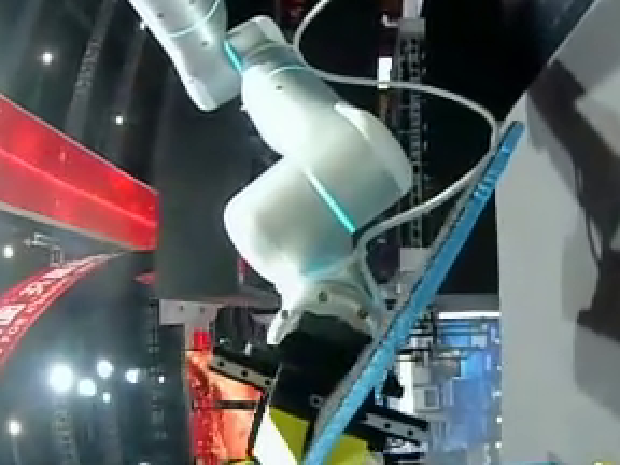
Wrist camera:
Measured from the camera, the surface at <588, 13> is 0.45 m away.
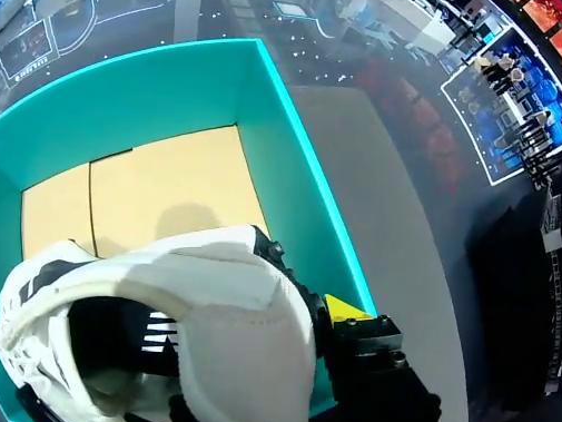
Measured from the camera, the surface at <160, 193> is 0.25 m away.
